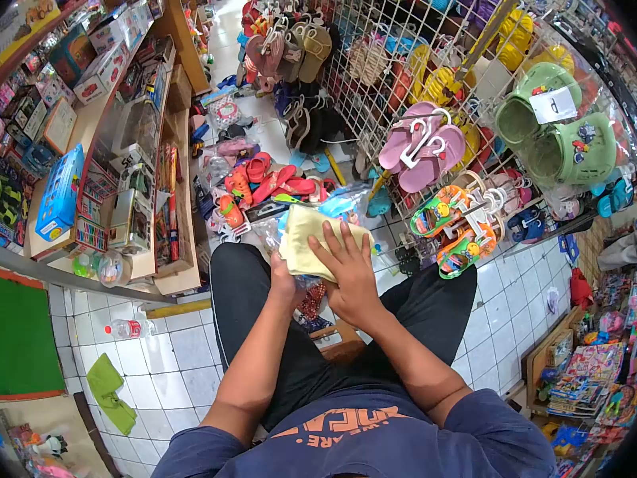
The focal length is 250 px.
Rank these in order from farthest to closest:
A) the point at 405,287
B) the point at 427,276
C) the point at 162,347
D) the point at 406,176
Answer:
the point at 162,347 → the point at 405,287 → the point at 427,276 → the point at 406,176

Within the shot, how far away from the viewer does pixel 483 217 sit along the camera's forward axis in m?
0.378

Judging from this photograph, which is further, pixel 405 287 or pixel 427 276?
pixel 405 287

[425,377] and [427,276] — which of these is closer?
[425,377]

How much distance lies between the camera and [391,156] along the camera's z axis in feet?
1.819

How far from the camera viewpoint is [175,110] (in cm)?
99.6

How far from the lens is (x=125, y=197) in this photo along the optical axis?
0.484m

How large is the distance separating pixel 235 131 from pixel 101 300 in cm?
126.4

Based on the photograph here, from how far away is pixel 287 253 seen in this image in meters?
0.356

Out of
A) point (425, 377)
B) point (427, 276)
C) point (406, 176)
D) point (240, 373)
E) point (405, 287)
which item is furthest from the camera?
point (405, 287)

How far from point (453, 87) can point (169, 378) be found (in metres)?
1.499

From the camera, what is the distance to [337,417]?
10.84 inches

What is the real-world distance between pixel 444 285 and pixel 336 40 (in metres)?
0.885

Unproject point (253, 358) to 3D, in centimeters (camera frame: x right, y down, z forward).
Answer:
(-11.3, 21.2, 38.3)

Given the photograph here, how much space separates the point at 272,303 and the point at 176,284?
0.631m

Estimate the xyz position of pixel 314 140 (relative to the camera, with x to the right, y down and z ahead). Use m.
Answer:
(-0.014, -0.431, 1.016)

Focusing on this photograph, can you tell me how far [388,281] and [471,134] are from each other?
30.25 inches

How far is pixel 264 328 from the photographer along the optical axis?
403 mm

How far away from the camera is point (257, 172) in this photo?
1019 mm

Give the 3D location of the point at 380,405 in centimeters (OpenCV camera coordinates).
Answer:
(10.2, 26.8, 31.8)

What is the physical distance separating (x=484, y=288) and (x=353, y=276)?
119.0 cm

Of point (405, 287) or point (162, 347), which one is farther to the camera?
point (162, 347)

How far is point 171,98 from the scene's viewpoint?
0.956 m
